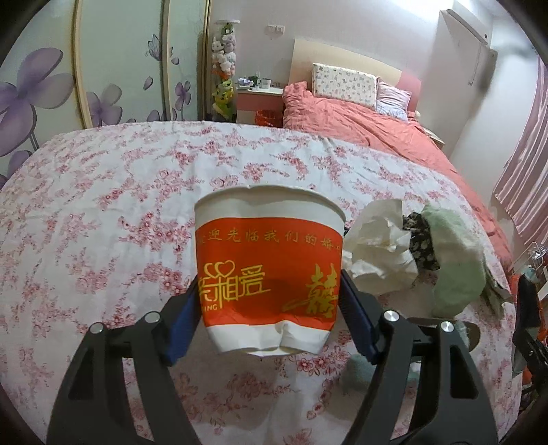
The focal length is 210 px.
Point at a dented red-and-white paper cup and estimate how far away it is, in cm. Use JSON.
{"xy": [269, 270], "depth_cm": 9.6}
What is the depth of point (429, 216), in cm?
15.8
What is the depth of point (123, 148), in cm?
28.5
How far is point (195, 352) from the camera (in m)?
0.118
